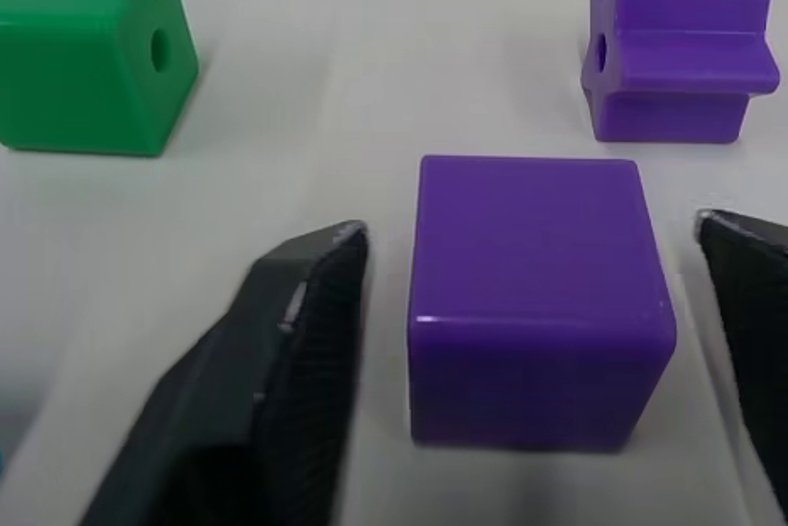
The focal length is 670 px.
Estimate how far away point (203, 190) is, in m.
0.123
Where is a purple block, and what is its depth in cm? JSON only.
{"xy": [536, 296], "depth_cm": 7.7}
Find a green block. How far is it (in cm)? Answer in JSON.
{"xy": [71, 41], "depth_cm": 11.0}
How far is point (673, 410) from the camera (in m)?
0.094
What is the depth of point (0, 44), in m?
0.109
